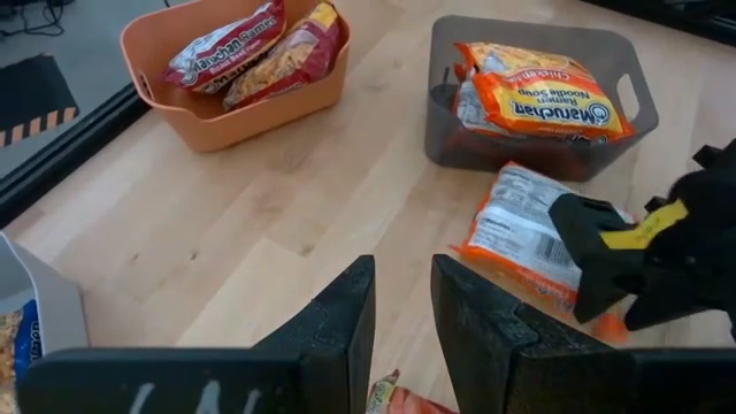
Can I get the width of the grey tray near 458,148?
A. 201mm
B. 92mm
A
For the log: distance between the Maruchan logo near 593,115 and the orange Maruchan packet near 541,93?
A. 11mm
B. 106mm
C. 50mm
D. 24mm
C
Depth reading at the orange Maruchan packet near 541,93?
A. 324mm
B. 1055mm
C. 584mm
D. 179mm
A
